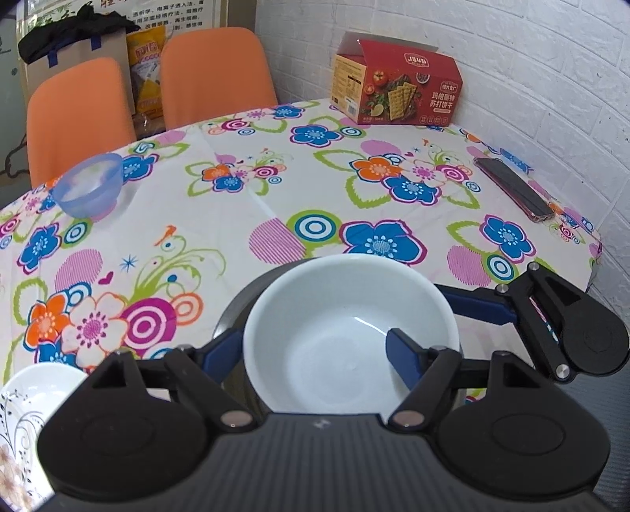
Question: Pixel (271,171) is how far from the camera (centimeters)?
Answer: Its depth is about 34.2 cm.

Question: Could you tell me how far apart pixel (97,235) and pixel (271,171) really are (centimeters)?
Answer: It comes to 22.1 cm.

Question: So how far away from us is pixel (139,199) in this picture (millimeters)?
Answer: 287 mm, roughly.

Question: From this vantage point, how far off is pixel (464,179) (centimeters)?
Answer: Around 38.9 cm.

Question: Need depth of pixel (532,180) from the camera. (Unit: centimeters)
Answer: Pixel (532,180) sits about 43.6 cm away.

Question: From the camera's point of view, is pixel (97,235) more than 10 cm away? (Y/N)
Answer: Y

